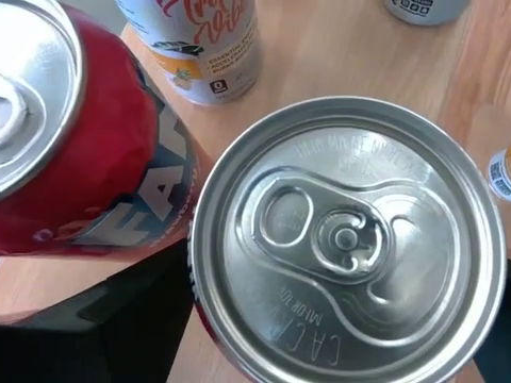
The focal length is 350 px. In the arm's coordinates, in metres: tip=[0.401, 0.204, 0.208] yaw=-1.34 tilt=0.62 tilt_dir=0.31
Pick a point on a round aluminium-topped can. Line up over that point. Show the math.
Round aluminium-topped can: at (345, 240)
Going straight down, the gripper lands at: (318, 254)
Gap right in the picture ≈ 0.004 m
Gap up in the picture ≈ -0.001 m
Picture right, in the arm's axes = (cos(yaw), sin(yaw)) = (cos(-1.34), sin(-1.34)) = (0.229, -0.973)
Picture up, in the arm's axes = (-sin(yaw), cos(yaw)) = (0.973, 0.229)
Move = gap right × picture right + gap up × picture up = 0.004 × (0.229, -0.973) + (-0.001) × (0.973, 0.229) = (0.000, -0.004) m
New position = tip + move = (0.401, 0.204) + (0.000, -0.004) = (0.401, 0.200) m
Distance to move = √(0.000² + (-0.004)²) = 0.004 m
Lined up to begin with (within 0.02 m)? 0.004 < 0.02, so yes
